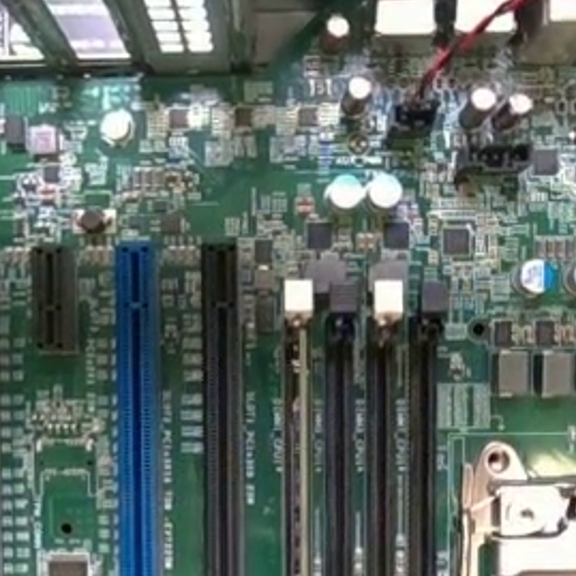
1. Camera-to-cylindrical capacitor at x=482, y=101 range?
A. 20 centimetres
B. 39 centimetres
A.
